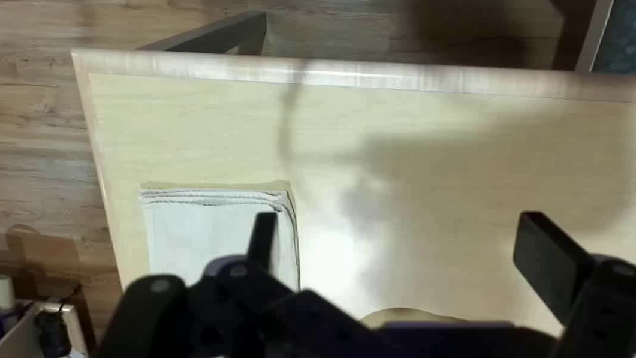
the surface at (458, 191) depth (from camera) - 559 mm.
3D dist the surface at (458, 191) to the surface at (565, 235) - 435 mm.
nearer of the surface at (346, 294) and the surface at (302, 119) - The surface at (302, 119).
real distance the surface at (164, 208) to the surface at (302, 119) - 235 mm.
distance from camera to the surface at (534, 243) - 147 mm.
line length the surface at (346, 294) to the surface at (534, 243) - 523 mm.
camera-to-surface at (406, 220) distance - 585 mm.
